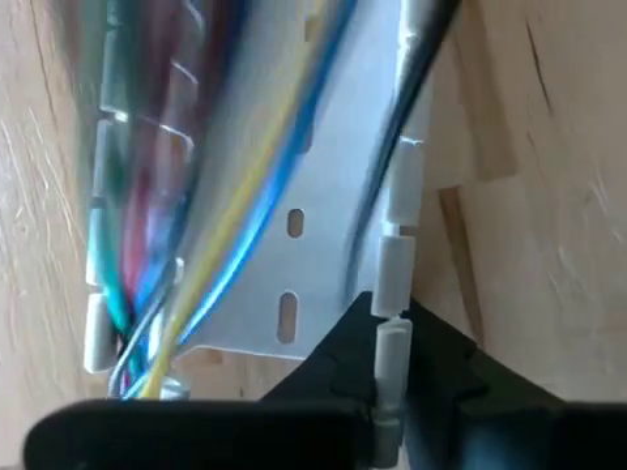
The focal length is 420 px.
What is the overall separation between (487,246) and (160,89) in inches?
3.84

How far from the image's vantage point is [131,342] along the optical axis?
4.85 inches

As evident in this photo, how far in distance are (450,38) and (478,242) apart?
52 mm

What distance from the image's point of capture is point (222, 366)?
120 millimetres

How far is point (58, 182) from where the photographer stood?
129 millimetres

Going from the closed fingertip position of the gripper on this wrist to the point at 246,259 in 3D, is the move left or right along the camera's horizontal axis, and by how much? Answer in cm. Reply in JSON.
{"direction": "left", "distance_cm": 3.5}

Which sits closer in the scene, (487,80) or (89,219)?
(487,80)

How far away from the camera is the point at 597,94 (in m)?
0.10

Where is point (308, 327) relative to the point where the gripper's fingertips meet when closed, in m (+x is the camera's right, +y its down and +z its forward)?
(-0.018, 0.005, 0.006)

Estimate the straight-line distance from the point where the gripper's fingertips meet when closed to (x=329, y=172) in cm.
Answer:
3.9

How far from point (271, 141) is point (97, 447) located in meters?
0.09

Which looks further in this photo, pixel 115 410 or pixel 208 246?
pixel 208 246

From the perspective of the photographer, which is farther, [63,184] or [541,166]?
[63,184]

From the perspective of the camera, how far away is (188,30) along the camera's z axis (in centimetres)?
11.6

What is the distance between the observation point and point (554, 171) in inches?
3.95

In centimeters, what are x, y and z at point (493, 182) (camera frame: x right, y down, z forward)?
(4.5, -1.3, 10.3)

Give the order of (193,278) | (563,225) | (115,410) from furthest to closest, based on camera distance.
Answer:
(193,278)
(563,225)
(115,410)

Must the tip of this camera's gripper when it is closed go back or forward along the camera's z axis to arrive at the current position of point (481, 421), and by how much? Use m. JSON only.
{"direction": "back", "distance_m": 0.061}

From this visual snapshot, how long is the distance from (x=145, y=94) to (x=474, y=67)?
8.8cm

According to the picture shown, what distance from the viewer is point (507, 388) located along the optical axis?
0.190 feet

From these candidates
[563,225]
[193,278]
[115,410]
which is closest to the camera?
[115,410]

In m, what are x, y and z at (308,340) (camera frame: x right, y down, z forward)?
(-0.001, 0.029, 0.115)

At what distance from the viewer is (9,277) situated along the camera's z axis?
13.4 cm

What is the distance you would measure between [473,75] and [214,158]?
71mm

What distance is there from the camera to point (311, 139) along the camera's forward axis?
0.11 metres

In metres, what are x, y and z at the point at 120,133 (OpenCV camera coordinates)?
(-0.054, -0.029, 0.123)

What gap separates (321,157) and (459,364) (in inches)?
2.60
